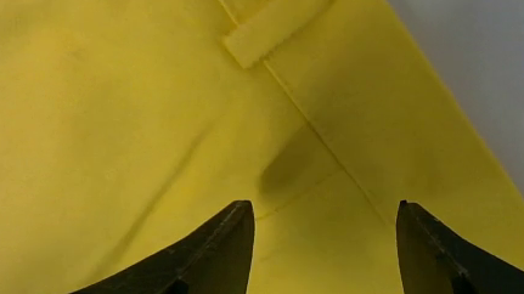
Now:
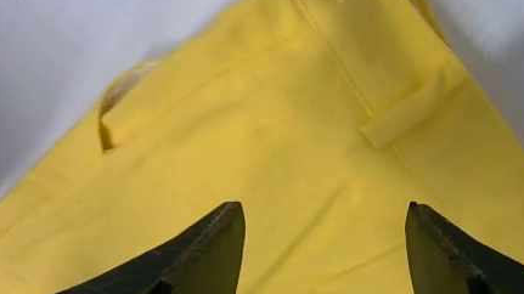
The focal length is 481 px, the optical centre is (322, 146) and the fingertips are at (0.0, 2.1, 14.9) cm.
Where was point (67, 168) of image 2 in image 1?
out of view
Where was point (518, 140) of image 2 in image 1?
[420, 50]
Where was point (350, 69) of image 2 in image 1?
out of view
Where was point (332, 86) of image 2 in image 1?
out of view
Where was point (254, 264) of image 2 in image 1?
[106, 233]
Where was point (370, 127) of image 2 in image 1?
[236, 38]
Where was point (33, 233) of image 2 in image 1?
out of view
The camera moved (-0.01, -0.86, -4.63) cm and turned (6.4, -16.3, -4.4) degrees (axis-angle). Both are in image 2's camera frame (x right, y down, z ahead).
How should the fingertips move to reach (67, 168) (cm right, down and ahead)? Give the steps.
In image 1: out of view, so can't triangulate
Depth by eye ≈ 28.8 cm
Right of the camera = (x - centre x) * depth / focal length = (67 - 322) * 28.8 / 481 = -15.3 cm
Down from the camera = (y - centre y) * depth / focal length = (168 - 146) * 28.8 / 481 = 1.3 cm
From the fingertips = (right, down, depth) - fingertips = (-15.3, 1.3, 28.8) - (0.0, 2.1, 14.9) = (-15.3, -0.8, 13.9) cm
If I closed now, would that point be between the fingertips? no
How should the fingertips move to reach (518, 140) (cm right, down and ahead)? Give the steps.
In image 1: (420, 50)
Lens distortion: small
Without the rotation = (420, 50) rotated by (-6.4, 16.3, 4.4) degrees = (579, 112)
Disparity in x = 579 - 518 = 61 px
Pixels from centre = 579 - 322 = 257 px
Depth = (focal length * move right - pixels from centre * move ahead) / disparity = (481 * (-0.01) - 257 * (-4.63)) / 61 = (-4.81 - (-1189.91)) / 61 = 1185.1 / 61 = 19.4 cm
Right of the camera = (x - centre x) * depth / focal length = (518 - 322) * 19.4 / 481 = 7.9 cm
Down from the camera = (y - centre y) * depth / focal length = (140 - 146) * 19.4 / 481 = -0.2 cm
From the fingertips = (right, down, depth) - fingertips = (7.9, -0.2, 19.4) - (0.0, 2.1, 14.9) = (7.9, -2.3, 4.5) cm
If I closed now, would that point be between the fingertips? no
